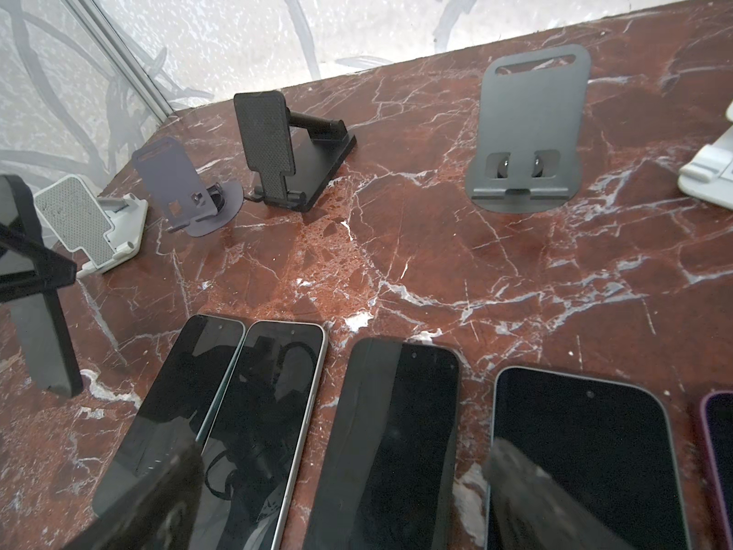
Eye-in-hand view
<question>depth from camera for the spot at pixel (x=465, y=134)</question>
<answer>31.5 centimetres</answer>
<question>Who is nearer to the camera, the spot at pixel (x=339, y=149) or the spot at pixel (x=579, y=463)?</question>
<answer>the spot at pixel (x=579, y=463)</answer>
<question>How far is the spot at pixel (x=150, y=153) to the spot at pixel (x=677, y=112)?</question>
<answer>45.7 centimetres</answer>
